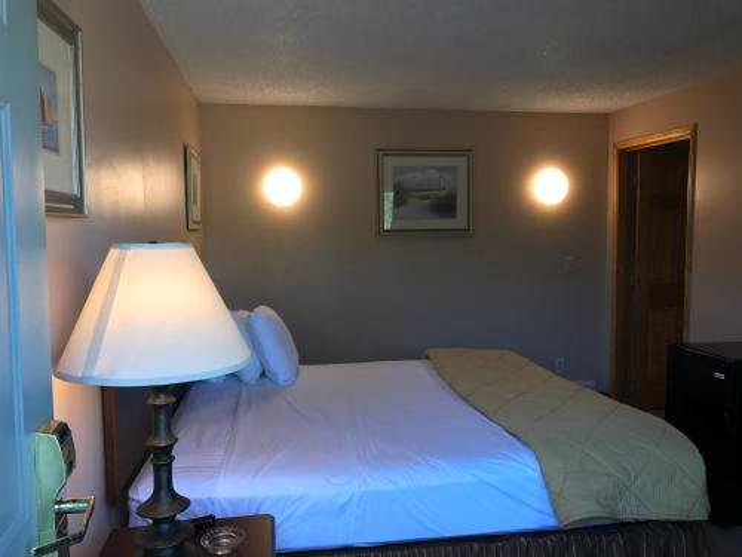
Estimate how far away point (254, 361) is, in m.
2.87
